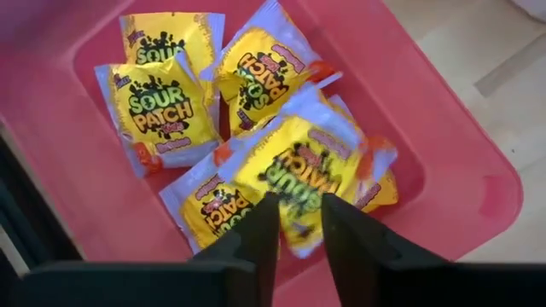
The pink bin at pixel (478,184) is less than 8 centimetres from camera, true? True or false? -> false
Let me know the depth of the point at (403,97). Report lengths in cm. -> about 18.2 centimetres
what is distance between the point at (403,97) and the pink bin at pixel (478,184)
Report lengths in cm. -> about 7.3 centimetres
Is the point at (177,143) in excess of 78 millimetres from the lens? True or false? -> true
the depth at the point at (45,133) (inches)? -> about 8.4 inches
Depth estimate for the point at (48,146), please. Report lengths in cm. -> about 21.3 centimetres
